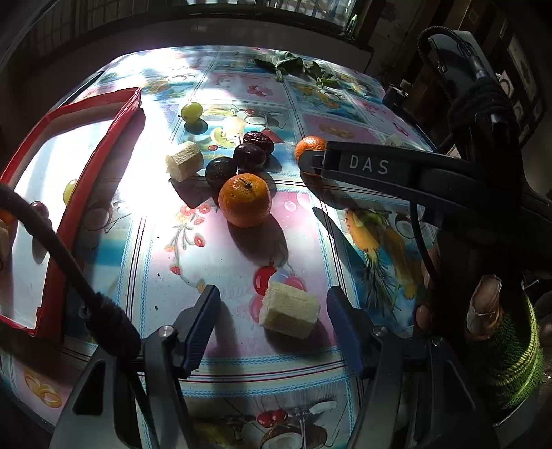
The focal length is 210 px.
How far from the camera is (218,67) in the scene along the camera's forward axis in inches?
12.45

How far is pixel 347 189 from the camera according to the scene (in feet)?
0.647

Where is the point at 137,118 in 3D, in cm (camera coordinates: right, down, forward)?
(-17.0, -14.3, 19.7)

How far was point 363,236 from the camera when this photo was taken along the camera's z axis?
0.172 m

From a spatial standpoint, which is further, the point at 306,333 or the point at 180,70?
the point at 180,70

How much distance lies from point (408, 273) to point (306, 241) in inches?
4.04

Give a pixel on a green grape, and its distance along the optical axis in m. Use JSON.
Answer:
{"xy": [191, 111], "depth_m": 0.191}

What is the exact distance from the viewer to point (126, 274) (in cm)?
11.5

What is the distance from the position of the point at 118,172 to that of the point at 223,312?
157 mm

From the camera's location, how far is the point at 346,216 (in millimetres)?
179

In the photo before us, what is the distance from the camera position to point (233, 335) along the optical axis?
0.370 feet

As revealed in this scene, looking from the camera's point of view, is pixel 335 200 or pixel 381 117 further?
pixel 381 117

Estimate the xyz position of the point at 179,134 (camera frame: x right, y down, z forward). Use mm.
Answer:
(-99, -103, 190)

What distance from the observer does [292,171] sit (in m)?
0.193

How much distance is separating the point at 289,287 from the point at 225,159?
106 millimetres

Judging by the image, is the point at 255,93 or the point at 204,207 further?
the point at 255,93

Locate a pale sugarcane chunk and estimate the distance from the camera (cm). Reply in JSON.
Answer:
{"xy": [289, 309], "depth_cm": 10.3}

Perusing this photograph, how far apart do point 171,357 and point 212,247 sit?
0.084 m

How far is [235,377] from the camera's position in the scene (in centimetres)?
9.9
